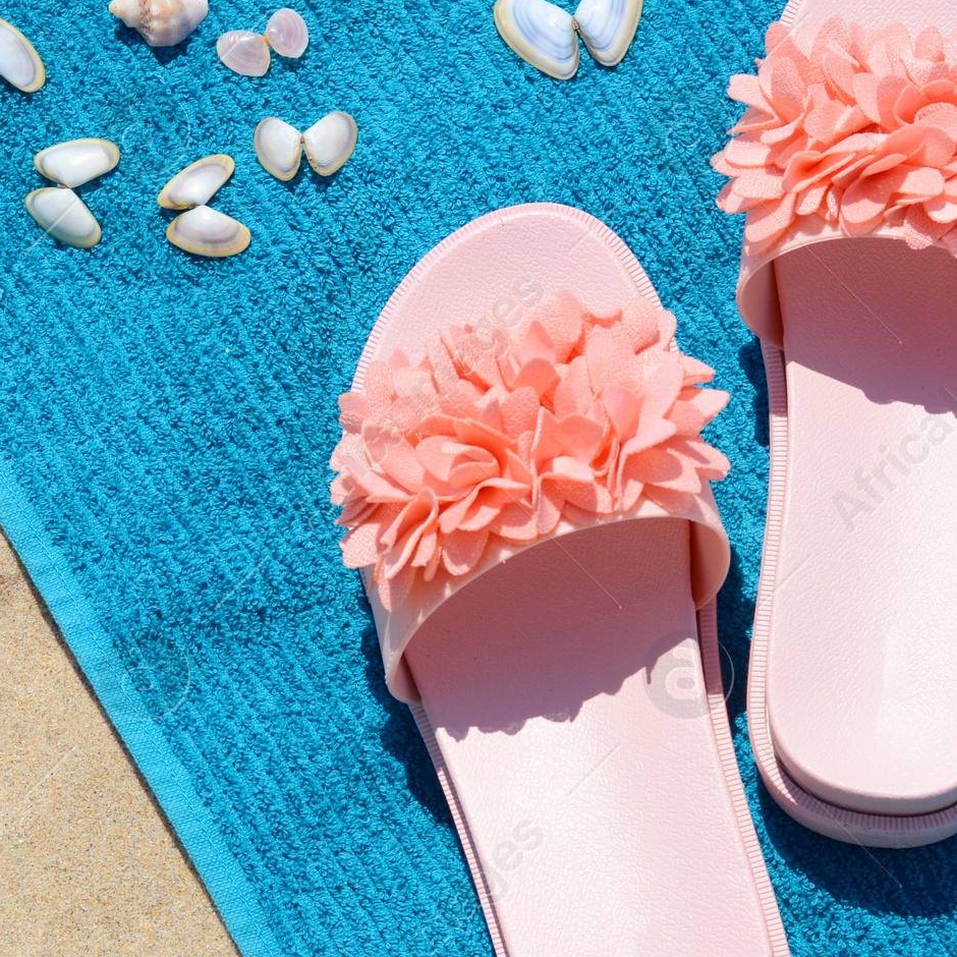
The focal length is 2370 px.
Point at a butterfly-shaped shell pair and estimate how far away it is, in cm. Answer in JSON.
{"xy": [574, 27], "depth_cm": 69.2}
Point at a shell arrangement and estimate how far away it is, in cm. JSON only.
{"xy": [284, 25], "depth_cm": 69.7}
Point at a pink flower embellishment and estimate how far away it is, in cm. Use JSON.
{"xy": [926, 145], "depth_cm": 62.5}
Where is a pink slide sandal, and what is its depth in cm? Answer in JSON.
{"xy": [574, 658], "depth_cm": 66.4}
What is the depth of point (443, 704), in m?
0.663
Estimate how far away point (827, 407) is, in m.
0.664
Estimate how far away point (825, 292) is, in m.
0.665
